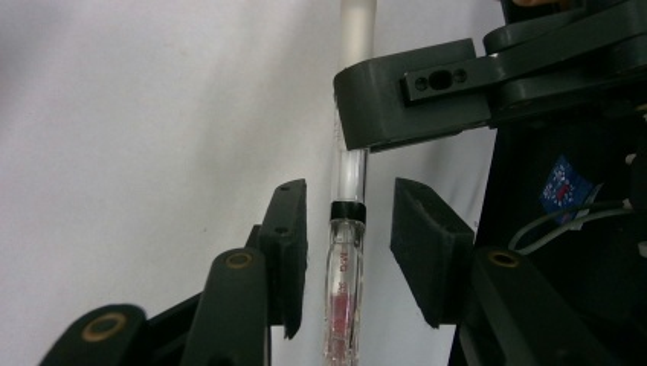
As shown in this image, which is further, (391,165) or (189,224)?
(391,165)

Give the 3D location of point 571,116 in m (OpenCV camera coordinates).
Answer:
(0.095, -0.026, 0.125)

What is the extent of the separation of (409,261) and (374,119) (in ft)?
0.135

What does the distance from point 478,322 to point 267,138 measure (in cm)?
13.1

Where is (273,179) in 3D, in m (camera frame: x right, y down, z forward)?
(-0.026, -0.002, 0.171)

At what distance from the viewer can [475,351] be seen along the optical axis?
7.0 cm

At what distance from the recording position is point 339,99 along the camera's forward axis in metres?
0.095

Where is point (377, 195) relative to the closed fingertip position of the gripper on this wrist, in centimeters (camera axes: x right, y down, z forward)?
(2.0, -0.1, 6.8)

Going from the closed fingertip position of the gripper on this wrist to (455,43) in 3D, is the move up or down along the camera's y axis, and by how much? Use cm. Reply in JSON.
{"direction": "up", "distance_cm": 4.5}

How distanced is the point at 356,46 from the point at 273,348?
0.137 m

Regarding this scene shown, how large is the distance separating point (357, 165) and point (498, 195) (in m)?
0.173

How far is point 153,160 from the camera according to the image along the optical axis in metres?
0.159

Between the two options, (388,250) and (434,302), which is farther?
(388,250)

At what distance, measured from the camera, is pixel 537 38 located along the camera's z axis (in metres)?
0.075

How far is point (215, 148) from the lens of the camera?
167mm

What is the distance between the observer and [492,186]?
235mm

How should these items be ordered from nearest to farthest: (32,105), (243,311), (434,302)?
(243,311), (434,302), (32,105)

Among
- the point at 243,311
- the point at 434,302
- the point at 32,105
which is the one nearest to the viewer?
the point at 243,311

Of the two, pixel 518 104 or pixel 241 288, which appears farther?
pixel 518 104

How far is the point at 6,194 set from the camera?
0.144 m

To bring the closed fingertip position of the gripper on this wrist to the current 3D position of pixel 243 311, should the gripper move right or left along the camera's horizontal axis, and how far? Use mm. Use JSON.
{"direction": "left", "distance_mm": 23}

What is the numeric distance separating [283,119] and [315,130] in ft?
0.059

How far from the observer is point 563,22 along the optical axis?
0.074 meters

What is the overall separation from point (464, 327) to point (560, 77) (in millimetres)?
63

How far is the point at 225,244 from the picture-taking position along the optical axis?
0.160 metres

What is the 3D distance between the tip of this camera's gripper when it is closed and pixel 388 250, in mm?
75

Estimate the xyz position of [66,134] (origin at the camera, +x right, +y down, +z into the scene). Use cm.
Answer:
(-11.9, -2.3, 15.3)
